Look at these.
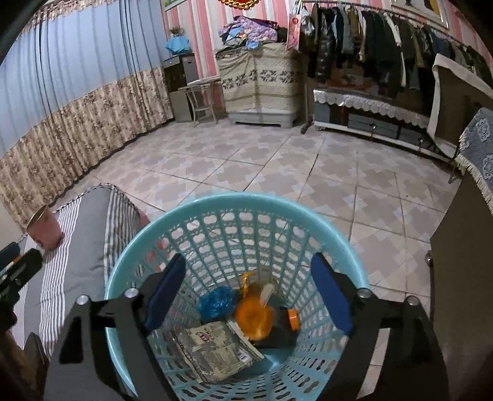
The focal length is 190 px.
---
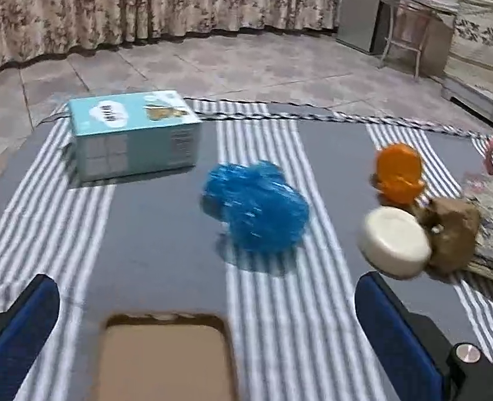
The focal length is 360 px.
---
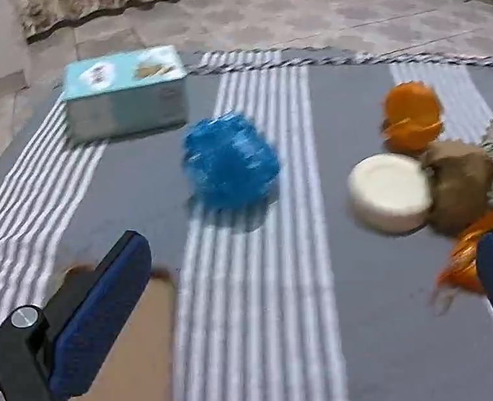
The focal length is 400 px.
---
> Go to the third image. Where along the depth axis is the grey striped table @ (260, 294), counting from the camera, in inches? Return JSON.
{"estimate_in": 8.6}
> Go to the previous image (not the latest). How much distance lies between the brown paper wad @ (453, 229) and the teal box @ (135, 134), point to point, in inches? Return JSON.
{"estimate_in": 10.2}
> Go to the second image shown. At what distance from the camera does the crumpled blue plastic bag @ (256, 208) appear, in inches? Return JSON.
{"estimate_in": 9.2}
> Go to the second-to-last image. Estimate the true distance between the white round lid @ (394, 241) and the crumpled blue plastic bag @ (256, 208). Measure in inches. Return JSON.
{"estimate_in": 4.3}
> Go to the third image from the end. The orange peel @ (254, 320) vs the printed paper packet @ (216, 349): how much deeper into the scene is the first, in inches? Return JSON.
{"estimate_in": 1.7}
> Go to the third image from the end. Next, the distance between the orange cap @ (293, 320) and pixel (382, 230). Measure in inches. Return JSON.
{"estimate_in": 28.8}
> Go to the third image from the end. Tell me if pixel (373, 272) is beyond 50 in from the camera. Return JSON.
{"estimate": false}
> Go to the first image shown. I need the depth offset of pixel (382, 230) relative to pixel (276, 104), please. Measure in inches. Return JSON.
{"estimate_in": -35.6}
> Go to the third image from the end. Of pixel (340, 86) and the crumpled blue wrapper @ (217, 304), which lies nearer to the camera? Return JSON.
{"estimate": "crumpled blue wrapper @ (217, 304)"}
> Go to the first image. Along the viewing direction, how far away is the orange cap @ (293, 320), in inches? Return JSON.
{"estimate_in": 9.9}
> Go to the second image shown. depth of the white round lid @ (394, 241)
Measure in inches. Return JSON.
{"estimate_in": 9.9}
